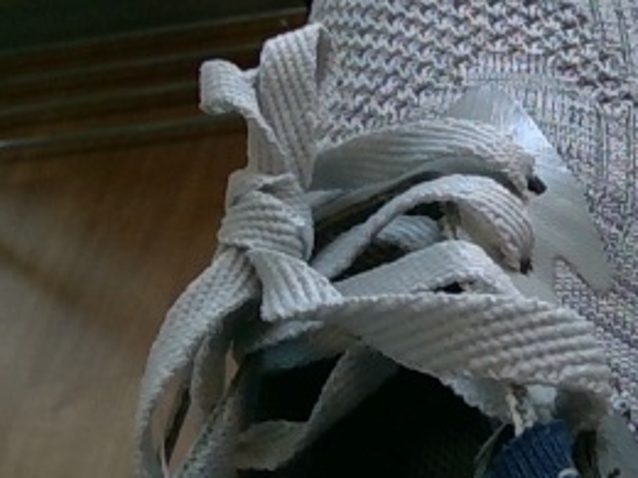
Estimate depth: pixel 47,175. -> It's about 101.9 cm away.
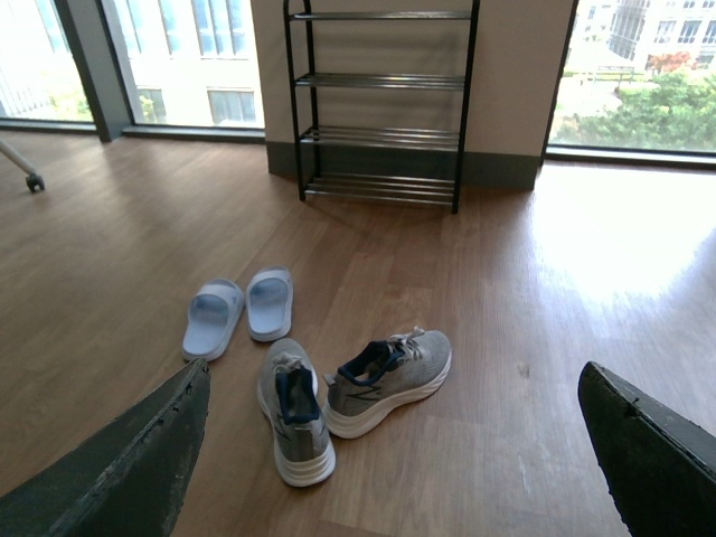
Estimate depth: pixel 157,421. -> It's about 7.8 cm away.
